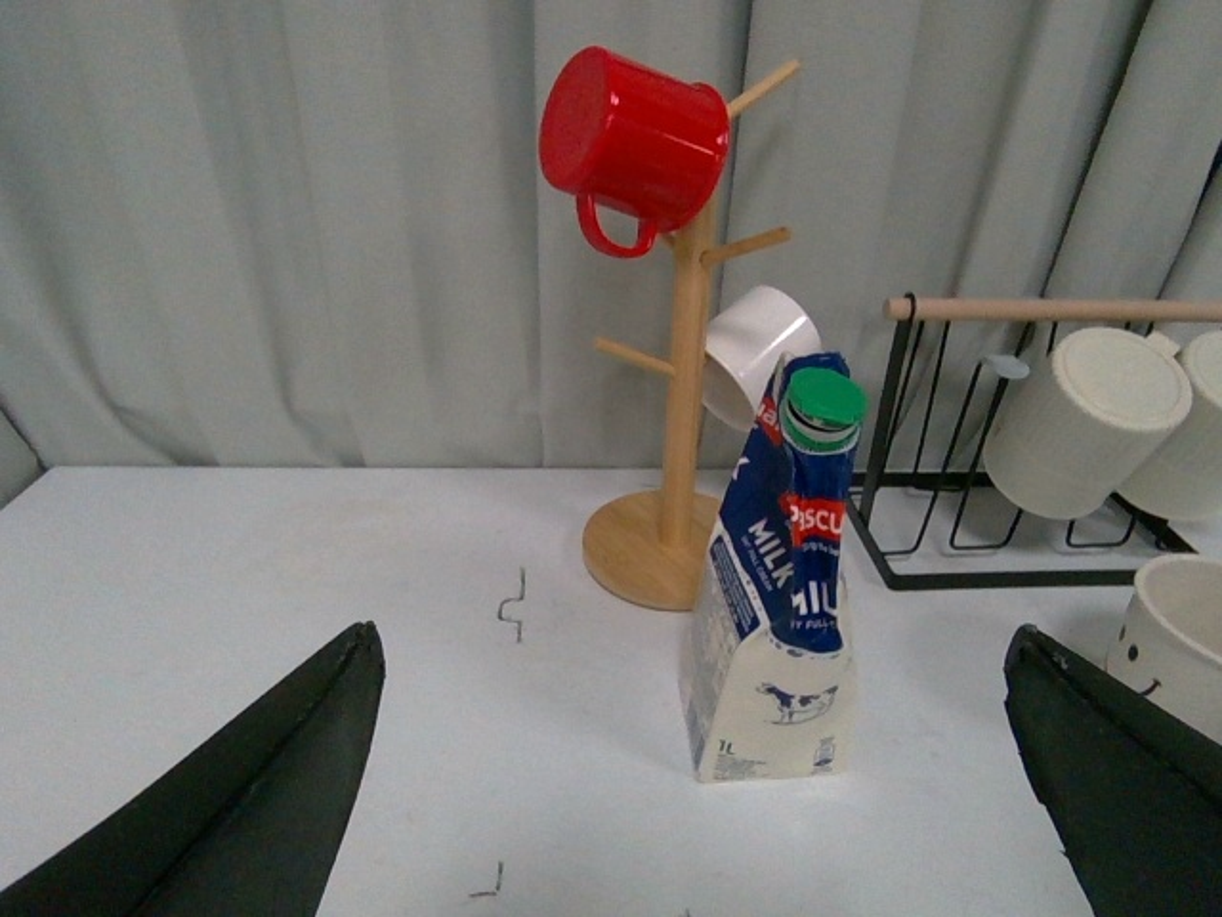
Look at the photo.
To end up at the red mug, does the rack at pixel <919, 516> have to move farther from the camera or closer to it?
Answer: closer
Is the red mug positioned on the right or on the left of the rack at pixel <919, 516>, as seen in the image?
Answer: left
Does the red mug measure narrower than 0.04 meters?
Answer: no
